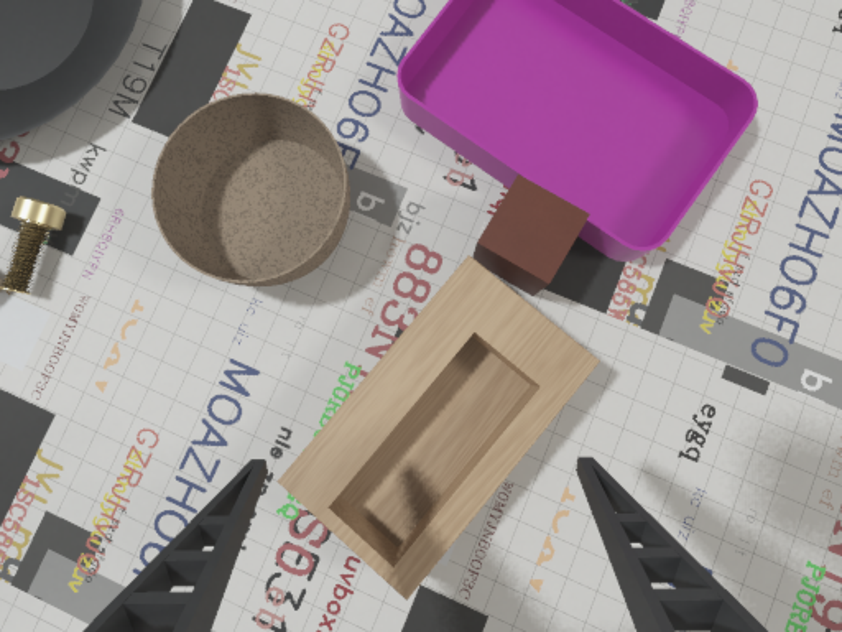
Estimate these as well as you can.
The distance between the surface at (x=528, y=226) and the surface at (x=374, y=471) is 0.120 m.
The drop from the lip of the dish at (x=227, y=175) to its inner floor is 0.029 m.
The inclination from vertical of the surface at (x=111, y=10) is 68°.
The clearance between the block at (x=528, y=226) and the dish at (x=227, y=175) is 0.055 m.
